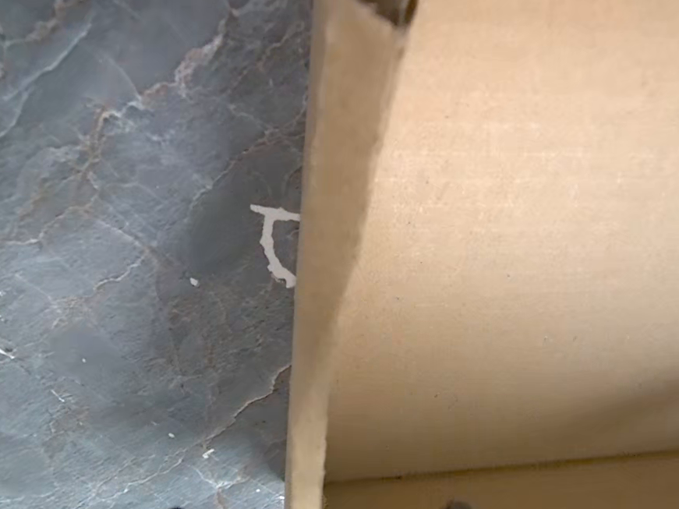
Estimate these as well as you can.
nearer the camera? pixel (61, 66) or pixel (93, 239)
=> pixel (61, 66)
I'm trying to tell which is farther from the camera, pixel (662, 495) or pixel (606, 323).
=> pixel (662, 495)
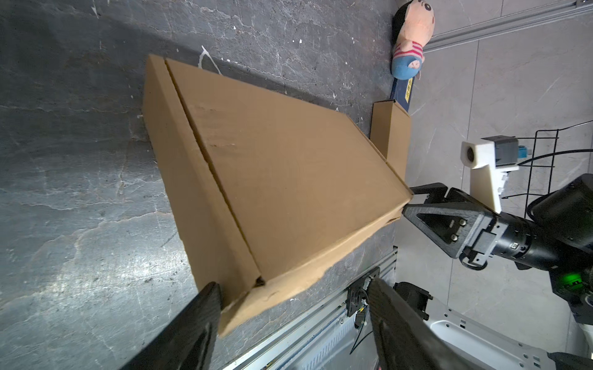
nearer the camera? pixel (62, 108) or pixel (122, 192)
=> pixel (62, 108)
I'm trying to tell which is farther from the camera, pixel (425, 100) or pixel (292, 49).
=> pixel (425, 100)
